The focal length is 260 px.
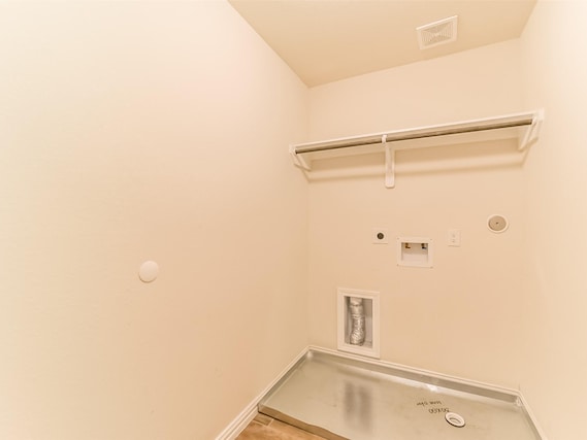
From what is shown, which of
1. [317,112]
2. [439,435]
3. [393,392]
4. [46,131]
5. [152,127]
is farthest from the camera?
[317,112]

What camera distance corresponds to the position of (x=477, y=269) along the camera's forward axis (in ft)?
5.34

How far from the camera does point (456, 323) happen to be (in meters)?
1.68

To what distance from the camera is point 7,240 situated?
2.26 feet

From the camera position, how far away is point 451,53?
171cm

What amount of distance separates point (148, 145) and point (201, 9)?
753mm

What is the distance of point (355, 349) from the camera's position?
1.99 meters

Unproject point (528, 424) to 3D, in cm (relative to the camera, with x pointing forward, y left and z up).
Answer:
(138, -133, -115)

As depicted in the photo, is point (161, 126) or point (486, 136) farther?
point (486, 136)

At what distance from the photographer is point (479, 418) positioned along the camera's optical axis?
142 cm

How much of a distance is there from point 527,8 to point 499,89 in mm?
407

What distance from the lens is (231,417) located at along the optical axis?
1389mm

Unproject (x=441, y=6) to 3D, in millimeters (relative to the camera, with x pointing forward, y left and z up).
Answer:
(1347, -802, 1154)

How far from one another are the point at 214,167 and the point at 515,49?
1.99 metres

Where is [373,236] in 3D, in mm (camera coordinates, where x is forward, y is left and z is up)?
(1944, -627, -128)

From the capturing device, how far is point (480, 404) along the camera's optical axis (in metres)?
1.54

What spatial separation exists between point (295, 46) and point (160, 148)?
1.23 meters

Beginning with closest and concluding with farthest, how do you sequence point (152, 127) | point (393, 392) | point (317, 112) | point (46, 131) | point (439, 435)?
point (46, 131) → point (152, 127) → point (439, 435) → point (393, 392) → point (317, 112)

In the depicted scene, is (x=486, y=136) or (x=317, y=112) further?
(x=317, y=112)

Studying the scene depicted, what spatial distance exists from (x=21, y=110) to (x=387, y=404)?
2.12 meters

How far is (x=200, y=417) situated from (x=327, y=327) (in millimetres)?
1149

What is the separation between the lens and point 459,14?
139cm

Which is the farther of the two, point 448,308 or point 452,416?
point 448,308
